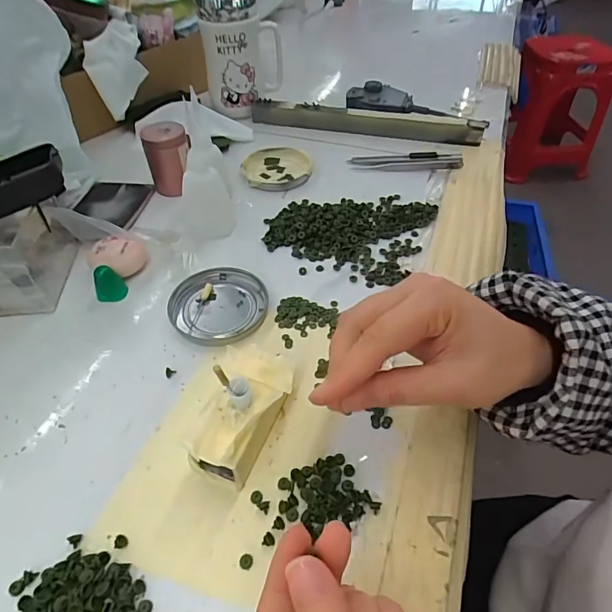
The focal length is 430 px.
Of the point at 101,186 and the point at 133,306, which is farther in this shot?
the point at 101,186

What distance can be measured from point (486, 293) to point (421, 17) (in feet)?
2.829

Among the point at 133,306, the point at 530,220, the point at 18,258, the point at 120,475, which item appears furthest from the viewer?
the point at 530,220

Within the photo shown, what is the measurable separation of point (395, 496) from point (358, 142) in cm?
44.1

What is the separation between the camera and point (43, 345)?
1.109ft

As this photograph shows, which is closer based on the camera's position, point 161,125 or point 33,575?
point 33,575

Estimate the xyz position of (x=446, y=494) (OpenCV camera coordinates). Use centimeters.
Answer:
(8.3, 11.2, 25.7)

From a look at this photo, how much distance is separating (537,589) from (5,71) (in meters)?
0.651

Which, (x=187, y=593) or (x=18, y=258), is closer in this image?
(x=187, y=593)

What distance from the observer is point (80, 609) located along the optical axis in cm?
21.3

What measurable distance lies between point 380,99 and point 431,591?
1.809 ft

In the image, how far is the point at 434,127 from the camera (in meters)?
0.535

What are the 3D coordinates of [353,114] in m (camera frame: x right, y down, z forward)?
(0.061, -0.245, 0.555)

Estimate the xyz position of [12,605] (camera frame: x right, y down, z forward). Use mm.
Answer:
(-150, 153, 221)

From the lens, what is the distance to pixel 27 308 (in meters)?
0.354

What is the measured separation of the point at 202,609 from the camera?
0.720 feet

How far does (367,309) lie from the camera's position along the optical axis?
0.771 feet

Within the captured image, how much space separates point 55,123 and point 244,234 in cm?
25.2

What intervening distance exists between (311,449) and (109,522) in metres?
0.124

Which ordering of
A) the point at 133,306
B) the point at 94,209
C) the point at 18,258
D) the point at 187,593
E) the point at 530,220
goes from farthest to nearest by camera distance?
the point at 530,220
the point at 94,209
the point at 133,306
the point at 18,258
the point at 187,593

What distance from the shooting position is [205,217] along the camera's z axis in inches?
16.24

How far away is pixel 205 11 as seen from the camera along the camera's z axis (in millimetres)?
518

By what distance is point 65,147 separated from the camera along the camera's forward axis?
1.568 feet
